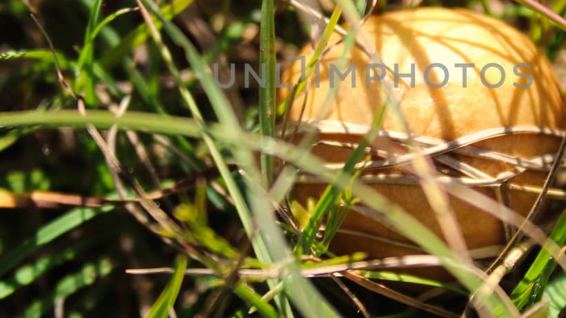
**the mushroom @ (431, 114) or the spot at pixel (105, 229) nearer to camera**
The mushroom @ (431, 114) sits closer.

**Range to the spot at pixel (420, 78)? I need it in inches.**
Close to 8.1in.

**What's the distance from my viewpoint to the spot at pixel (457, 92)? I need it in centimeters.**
It's about 20.6cm away.

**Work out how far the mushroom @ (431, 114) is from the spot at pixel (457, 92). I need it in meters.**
It's about 0.007m.

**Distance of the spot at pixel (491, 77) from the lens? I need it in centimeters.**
Close to 20.9cm.

